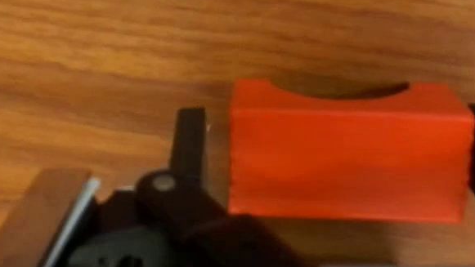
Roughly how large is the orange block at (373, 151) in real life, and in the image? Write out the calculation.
Actual span ≈ 6.0 cm
Endpoints: (229, 149), (472, 153)
Span in pixels = √((472 - 229)² + (153 - 149)²) = 243 px
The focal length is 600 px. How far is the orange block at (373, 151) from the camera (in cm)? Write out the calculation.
Distance = focal length · actual span / span in pixels = 600 · 6.0 / 243 = 14.8 cm
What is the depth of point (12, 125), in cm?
18.6
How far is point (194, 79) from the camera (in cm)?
17.8
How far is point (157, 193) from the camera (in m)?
0.12
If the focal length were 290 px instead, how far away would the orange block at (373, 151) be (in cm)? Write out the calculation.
Distance = focal length · actual span / span in pixels = 290 · 6.0 / 243 = 7.2 cm
